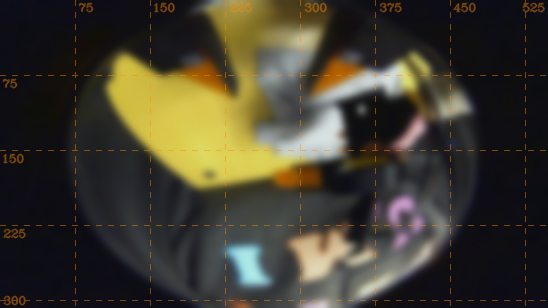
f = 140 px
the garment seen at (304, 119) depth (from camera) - 30.2 centimetres
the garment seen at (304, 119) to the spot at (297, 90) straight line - 7.8 centimetres
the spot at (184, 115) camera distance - 26.4 centimetres
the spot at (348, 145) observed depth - 13.4 centimetres
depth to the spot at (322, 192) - 55.4 centimetres
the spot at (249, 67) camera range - 20.7 centimetres
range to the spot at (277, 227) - 48.7 centimetres
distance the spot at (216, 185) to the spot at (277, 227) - 35.6 centimetres
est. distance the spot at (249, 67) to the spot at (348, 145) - 22.0 centimetres
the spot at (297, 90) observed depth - 26.0 centimetres
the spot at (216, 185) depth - 60.6 centimetres
